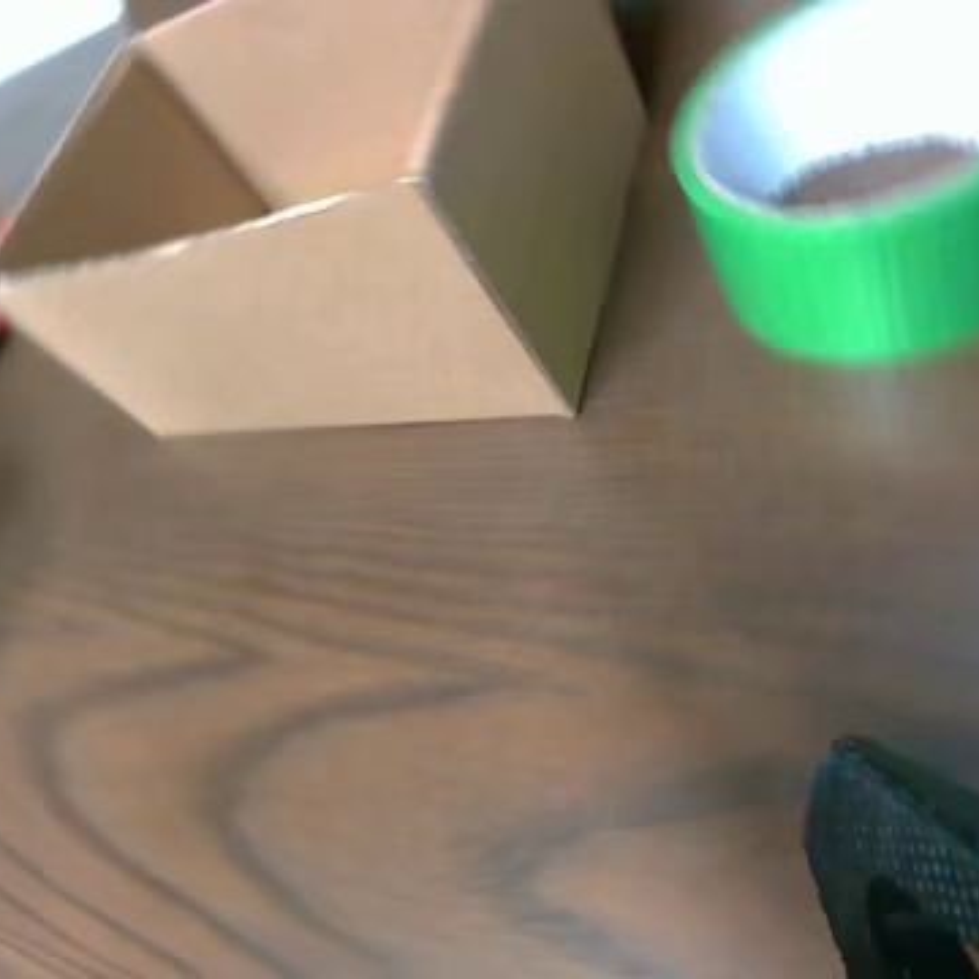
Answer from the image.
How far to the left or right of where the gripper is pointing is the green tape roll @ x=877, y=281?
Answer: Right: 11.3 cm.
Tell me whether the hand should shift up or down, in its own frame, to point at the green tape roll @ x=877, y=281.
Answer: Up.
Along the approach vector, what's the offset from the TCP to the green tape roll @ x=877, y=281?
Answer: About 13.3 cm.
